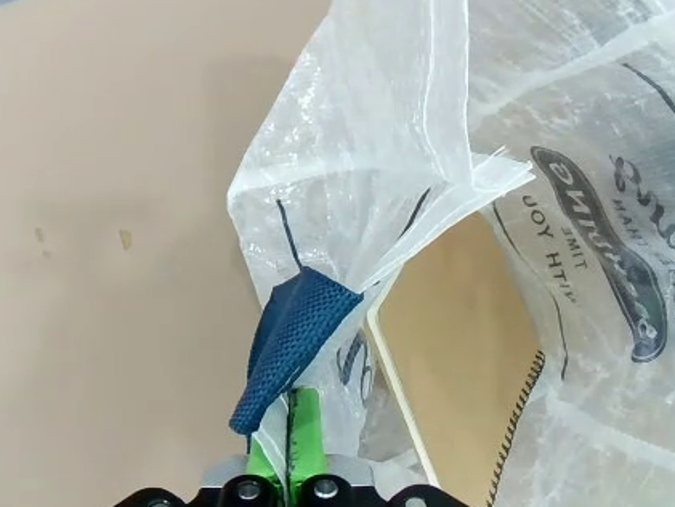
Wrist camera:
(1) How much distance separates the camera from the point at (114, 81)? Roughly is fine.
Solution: ~36 centimeters
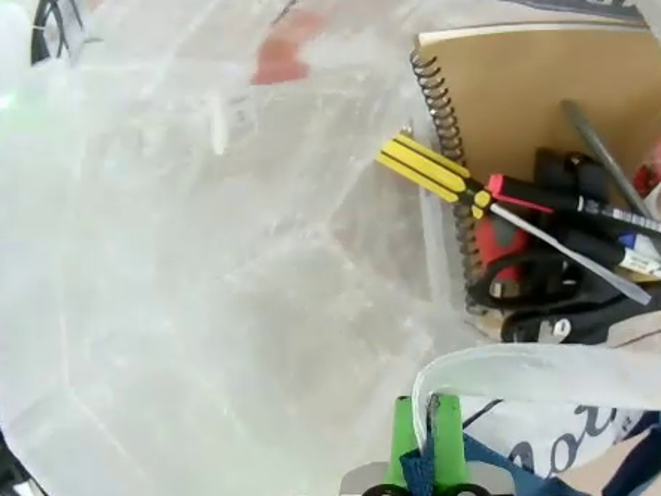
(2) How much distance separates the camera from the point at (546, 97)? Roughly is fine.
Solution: ~31 centimeters
